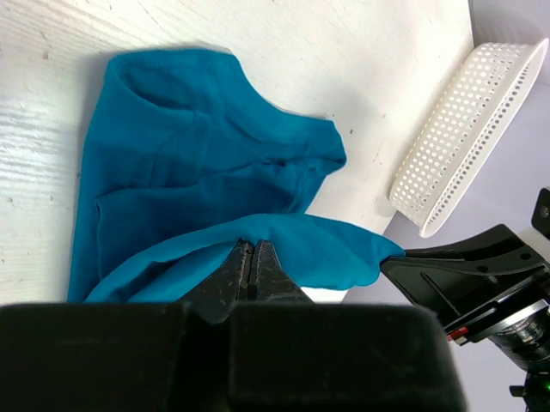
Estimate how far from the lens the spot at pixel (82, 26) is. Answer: 15.1 centimeters
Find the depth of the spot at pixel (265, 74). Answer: 24.8 centimeters
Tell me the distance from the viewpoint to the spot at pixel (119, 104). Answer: 17.4 centimeters
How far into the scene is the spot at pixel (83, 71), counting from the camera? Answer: 16.1 centimeters
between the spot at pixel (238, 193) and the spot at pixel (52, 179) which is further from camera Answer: the spot at pixel (238, 193)
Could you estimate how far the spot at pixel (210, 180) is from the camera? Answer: 25.7 centimeters
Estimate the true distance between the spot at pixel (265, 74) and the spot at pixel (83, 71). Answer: 12.7 centimeters
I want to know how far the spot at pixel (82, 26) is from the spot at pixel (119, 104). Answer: 3.7 centimeters
